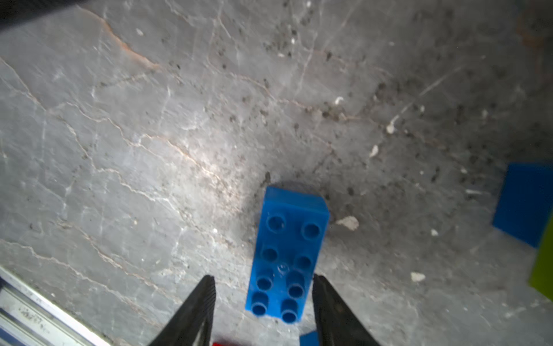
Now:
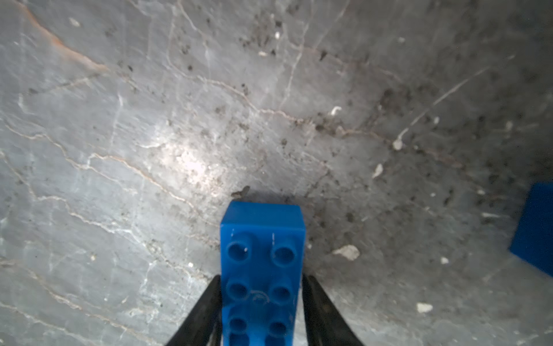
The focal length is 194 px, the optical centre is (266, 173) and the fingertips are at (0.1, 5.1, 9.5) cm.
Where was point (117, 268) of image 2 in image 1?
[154, 232]
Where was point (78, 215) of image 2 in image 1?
[127, 185]
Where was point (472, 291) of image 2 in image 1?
[460, 262]
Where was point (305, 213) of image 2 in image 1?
[312, 187]
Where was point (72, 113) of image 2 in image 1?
[131, 101]
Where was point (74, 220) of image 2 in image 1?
[123, 189]
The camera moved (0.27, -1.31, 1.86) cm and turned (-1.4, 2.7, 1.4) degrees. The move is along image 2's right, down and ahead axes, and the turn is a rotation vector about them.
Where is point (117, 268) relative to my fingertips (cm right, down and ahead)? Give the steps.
Match in image 1: (154, 232)
Lens distortion: small
Without the rotation = (154, 232) rotated by (1.4, -2.7, -1.4) degrees = (144, 231)
Disparity in y = 231 − 268 = -37 px
Pixels from centre = 231 − 173 = 58 px
Depth = (focal length × move down − pixels from centre × move ahead) ÷ disparity = (194 × (-1.31) − 58 × 1.86) ÷ (-37) = (-254.14 − 107.88) ÷ (-37) = -362.02 ÷ (-37) = 9.8 cm
Right of the camera ≈ -7.5 cm
Down from the camera ≈ 4.5 cm
Offset = (right, down, depth) − fingertips = (-7.5, 4.5, 9.8) − (0.1, 5.1, 9.5) = (-7.6, -0.6, 0.3) cm
Would the fingertips close on that exact spot? no
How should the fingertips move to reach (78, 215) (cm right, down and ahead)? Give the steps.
Match in image 1: (127, 185)
Lens distortion: small
Without the rotation = (127, 185) rotated by (1.4, -2.7, -1.4) degrees = (113, 184)
Disparity in x = 113 − 78 = 35 px
Pixels from centre = 113 − 266 = -153 px
Depth = (focal length × move right − pixels from centre × move ahead) ÷ disparity = (194 × 0.27 − (-153) × 1.86) ÷ 35 = (52.38 − (-284.58)) ÷ 35 = 336.96 ÷ 35 = 9.6 cm
Right of the camera = (x − centre x) × depth ÷ focal length = (78 − 266) × 9.6 ÷ 194 = -9.3 cm
Down from the camera = (y − centre y) × depth ÷ focal length = (215 − 173) × 9.6 ÷ 194 = 2.1 cm
Offset = (right, down, depth) − fingertips = (-9.3, 2.1, 9.6) − (0.1, 5.1, 9.5) = (-9.4, -3.0, 0.1) cm
Would the fingertips close on that exact spot? no
